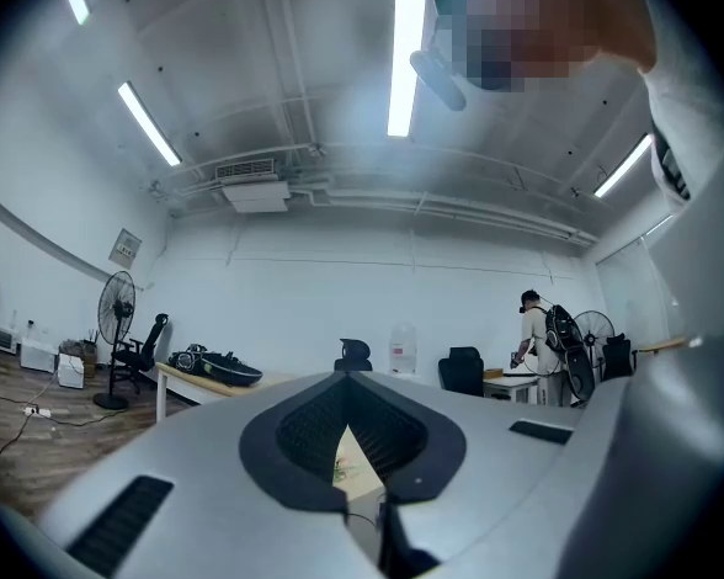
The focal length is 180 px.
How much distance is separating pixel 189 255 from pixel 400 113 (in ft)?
11.983

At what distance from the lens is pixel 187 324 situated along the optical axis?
2.082 metres

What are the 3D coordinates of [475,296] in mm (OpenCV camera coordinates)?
(1522, 102, 2285)

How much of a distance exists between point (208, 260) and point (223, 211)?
3.302 ft

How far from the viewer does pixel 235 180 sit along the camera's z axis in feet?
6.194

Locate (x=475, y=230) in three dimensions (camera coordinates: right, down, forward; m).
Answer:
(1.806, -0.903, 2.607)

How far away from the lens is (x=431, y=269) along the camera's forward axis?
2.393 metres

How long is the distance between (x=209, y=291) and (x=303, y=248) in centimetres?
156.7

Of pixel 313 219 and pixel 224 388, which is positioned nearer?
pixel 224 388

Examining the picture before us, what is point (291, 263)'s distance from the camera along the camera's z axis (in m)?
2.406

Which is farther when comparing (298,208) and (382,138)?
(298,208)

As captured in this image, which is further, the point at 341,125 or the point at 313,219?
the point at 313,219

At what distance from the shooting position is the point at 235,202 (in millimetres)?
2218

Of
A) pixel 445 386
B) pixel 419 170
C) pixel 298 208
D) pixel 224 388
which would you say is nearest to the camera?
pixel 224 388

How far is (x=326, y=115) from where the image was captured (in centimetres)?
170.1

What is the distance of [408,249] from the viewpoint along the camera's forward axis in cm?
247.7

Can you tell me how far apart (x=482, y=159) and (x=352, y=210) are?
87.50 inches

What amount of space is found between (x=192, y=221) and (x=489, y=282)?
17.002 ft

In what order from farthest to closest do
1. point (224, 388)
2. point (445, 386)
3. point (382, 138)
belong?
point (382, 138) → point (445, 386) → point (224, 388)

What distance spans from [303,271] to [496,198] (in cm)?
322.8

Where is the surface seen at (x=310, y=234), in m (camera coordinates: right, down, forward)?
(-0.736, -0.792, 2.540)

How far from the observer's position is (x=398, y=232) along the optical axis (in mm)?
2562

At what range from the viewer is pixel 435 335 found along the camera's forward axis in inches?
83.85
